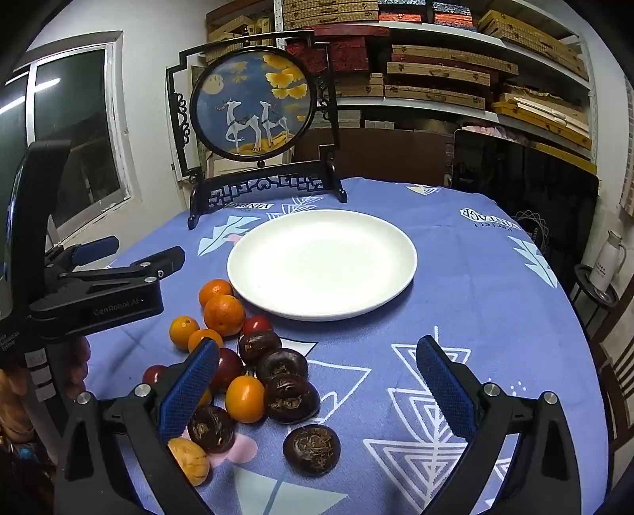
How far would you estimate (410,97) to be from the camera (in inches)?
36.38

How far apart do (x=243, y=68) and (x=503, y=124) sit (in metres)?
1.233

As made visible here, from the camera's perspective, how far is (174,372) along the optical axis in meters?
0.075

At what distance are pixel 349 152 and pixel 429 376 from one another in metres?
1.275

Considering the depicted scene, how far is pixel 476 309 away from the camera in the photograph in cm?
24.9

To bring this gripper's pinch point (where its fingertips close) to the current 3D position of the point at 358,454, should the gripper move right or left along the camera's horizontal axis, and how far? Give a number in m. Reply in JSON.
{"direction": "right", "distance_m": 0.029}

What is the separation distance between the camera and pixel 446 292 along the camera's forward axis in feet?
0.930

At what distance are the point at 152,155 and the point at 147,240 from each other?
1.031m

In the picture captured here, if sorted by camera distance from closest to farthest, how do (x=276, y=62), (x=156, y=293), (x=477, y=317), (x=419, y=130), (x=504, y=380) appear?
(x=156, y=293)
(x=504, y=380)
(x=477, y=317)
(x=276, y=62)
(x=419, y=130)

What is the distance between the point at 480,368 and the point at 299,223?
0.350m

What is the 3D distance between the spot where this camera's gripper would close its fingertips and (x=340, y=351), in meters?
0.113

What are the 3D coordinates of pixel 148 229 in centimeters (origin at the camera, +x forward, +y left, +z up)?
(120.6, 103.1, 24.1)

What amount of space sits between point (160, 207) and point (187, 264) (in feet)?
3.976

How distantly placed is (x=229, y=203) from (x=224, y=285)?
38.7 centimetres

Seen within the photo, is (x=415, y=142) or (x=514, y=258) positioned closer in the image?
(x=514, y=258)

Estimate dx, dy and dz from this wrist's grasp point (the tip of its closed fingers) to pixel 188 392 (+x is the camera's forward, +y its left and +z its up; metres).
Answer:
(-0.054, 0.051, -0.011)

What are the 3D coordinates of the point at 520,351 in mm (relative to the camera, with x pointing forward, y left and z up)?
(188, -221, -89)

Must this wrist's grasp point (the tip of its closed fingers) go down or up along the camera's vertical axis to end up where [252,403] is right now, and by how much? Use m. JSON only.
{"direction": "down", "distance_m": 0.066}

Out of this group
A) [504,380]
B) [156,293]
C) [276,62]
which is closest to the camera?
[156,293]

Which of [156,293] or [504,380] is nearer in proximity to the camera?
[156,293]

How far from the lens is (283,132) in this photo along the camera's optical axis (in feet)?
1.697

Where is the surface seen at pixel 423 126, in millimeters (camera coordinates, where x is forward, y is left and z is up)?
(1031, -548, 746)

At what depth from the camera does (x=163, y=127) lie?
1.078 metres

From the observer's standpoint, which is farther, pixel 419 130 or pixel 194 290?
pixel 419 130

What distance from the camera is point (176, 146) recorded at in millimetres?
465

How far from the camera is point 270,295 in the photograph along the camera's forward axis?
0.294 m

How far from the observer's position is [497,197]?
3.031ft
